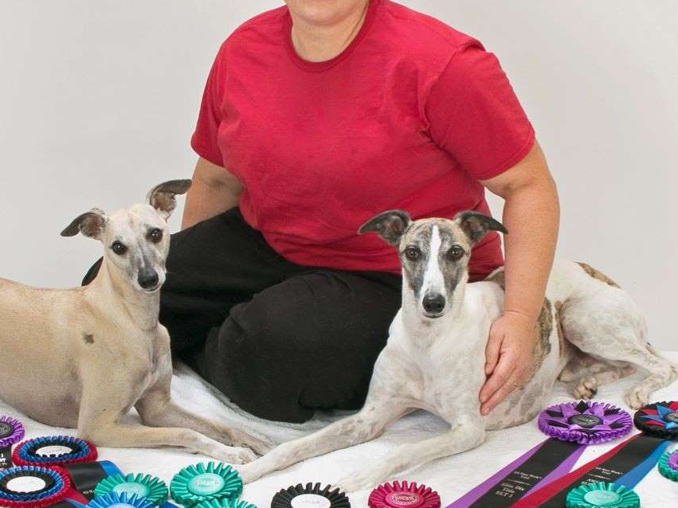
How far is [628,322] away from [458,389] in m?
0.66

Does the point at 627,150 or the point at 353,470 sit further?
the point at 627,150

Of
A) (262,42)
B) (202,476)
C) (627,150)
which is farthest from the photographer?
(627,150)

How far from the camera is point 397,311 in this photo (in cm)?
346

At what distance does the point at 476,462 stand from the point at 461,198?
66 cm

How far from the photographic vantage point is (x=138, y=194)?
4.24 m

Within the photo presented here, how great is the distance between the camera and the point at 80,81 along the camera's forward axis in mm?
4135

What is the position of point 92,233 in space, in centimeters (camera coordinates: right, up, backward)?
(-55, 5, -323)

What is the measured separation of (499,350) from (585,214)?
1.07 meters

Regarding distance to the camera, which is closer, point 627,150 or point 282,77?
point 282,77

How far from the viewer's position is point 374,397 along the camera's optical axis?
3294 millimetres

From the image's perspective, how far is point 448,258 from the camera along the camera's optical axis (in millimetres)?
3091

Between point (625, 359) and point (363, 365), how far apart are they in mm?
722

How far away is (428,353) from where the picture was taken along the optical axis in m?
3.19

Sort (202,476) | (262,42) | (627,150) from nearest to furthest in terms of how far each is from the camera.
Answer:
(202,476), (262,42), (627,150)

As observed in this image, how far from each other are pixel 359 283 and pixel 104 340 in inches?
24.8

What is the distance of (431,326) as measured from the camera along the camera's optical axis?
10.4 ft

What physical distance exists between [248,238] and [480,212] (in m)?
0.65

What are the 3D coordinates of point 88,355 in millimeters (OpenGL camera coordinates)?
(-569, -231, -3270)

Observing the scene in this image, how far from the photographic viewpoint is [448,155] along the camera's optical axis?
339cm

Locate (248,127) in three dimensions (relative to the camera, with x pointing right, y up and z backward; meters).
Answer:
(-0.21, 0.30, -3.42)

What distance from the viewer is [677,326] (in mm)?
4311
